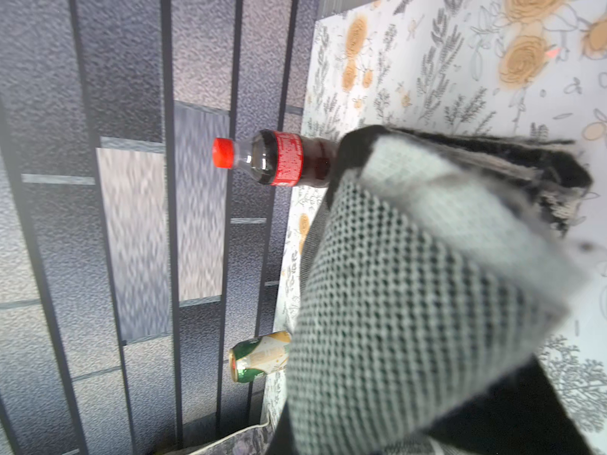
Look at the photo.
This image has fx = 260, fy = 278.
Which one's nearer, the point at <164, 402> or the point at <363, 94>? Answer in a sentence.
The point at <363, 94> is nearer.

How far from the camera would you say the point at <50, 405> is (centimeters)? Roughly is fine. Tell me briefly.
About 50 cm from the camera.

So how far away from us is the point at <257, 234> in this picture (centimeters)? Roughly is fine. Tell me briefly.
About 56 cm from the camera.

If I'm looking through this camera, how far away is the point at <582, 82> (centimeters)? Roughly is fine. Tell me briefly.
15 cm.

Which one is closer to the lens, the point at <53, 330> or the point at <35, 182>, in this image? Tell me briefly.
Closer: the point at <35, 182>

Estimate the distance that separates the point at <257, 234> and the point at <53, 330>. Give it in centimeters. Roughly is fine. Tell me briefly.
Estimated: 37 cm.

